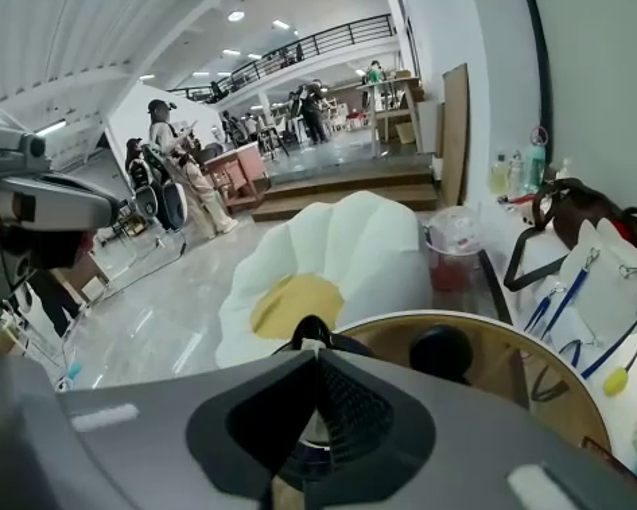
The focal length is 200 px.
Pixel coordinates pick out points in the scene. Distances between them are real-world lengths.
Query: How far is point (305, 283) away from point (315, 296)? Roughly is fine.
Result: Around 4 in.
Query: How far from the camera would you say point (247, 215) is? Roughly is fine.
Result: Around 96 in.
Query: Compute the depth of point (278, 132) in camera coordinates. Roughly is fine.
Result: Around 143 in.
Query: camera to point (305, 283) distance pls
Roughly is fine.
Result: Around 35 in.
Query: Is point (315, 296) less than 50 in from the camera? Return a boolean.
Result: True
